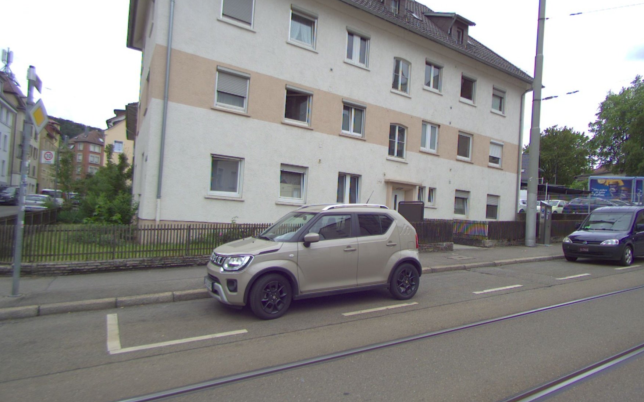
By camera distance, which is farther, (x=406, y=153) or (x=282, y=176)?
(x=406, y=153)

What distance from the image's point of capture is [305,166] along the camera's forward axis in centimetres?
1414

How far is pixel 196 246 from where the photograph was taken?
371 inches

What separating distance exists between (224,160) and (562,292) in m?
10.7

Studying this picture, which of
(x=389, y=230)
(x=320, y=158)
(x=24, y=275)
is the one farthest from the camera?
(x=320, y=158)

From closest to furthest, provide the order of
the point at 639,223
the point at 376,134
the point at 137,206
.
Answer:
the point at 639,223 → the point at 137,206 → the point at 376,134

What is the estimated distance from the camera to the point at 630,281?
756cm

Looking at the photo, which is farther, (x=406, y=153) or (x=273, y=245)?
(x=406, y=153)

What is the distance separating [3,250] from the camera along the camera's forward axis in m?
6.84

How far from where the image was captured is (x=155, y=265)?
7836 millimetres

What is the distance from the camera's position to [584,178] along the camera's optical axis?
3872 cm

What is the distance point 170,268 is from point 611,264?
37.2ft

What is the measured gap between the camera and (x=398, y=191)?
16847 millimetres

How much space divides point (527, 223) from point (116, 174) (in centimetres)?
1881

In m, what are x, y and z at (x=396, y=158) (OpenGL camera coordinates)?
(3.40, 1.84, -16.36)

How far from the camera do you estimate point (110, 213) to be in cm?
1278

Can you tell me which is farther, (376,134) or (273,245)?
(376,134)

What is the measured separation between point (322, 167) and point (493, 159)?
1318 centimetres

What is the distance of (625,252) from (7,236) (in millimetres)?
15040

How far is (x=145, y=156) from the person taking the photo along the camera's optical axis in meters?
11.3

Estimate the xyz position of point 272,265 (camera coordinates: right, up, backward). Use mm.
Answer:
(-680, -856, -4986)

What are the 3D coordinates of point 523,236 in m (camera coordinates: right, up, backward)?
(8.01, -1.37, -14.14)

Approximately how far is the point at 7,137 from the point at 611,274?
2424 inches
